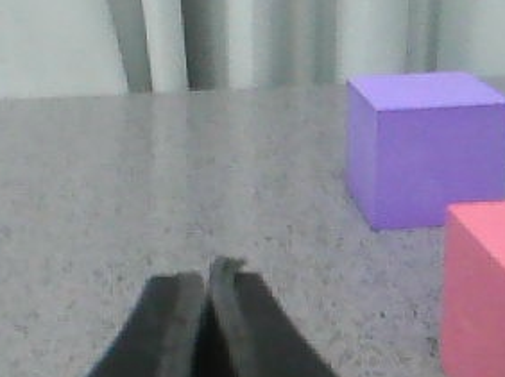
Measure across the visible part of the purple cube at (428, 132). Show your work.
Real size ~ 7.6 cm
Edges: (428, 74), (428, 226)
Size in pixels = 226 - 74 = 152 px
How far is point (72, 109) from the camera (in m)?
0.622
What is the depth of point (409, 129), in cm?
39.0
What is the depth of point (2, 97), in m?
0.655
